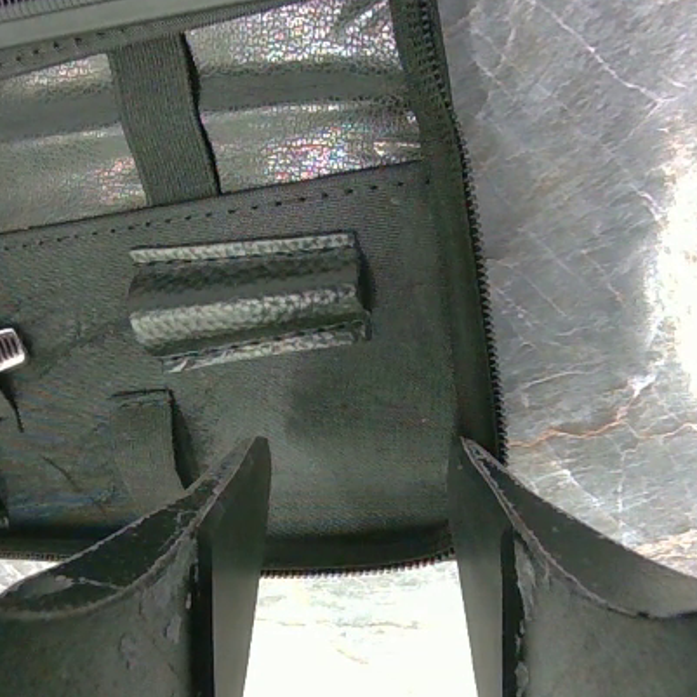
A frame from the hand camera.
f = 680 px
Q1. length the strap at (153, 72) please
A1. 3.2 cm

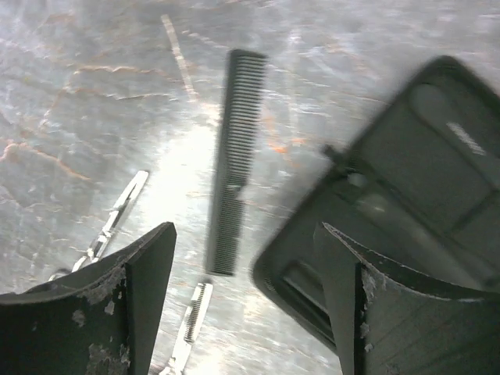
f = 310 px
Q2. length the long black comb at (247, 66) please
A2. 18.4 cm

